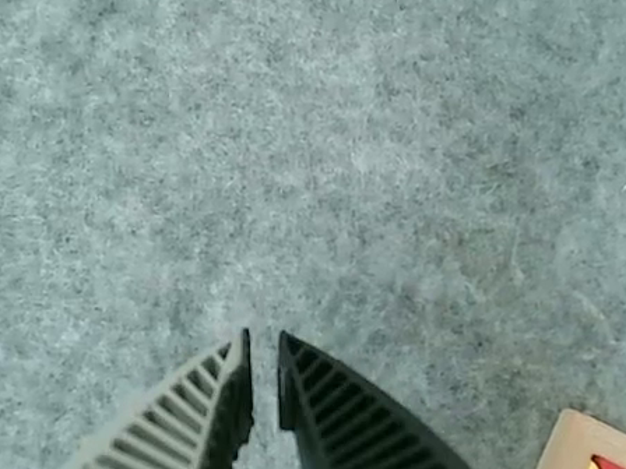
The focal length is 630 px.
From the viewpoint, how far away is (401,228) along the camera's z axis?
186 mm

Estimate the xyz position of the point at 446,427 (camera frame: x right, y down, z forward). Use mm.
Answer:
(38, 56, 181)

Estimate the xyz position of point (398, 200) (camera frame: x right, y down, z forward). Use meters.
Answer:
(0.025, -0.010, 0.187)

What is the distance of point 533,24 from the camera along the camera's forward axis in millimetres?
201

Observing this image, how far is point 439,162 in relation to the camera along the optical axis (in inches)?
7.50

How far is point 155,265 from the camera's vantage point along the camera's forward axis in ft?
0.57

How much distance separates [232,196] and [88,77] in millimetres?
51

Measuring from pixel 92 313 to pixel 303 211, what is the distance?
0.06m

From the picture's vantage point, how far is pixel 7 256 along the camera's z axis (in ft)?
0.56

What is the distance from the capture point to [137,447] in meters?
0.10

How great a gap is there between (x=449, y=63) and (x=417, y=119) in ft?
0.07

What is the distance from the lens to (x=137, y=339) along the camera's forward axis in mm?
170

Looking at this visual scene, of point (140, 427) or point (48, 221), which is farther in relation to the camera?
point (48, 221)

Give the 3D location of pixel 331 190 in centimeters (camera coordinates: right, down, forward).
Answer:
(0.5, -1.3, 18.4)

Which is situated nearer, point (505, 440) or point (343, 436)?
point (343, 436)

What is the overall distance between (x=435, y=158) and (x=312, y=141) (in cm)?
3.7

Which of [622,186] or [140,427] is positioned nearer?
[140,427]

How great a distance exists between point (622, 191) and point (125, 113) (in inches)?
5.90

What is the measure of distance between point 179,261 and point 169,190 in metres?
0.02

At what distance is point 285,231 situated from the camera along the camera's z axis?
0.18 metres

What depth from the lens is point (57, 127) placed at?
17.6cm
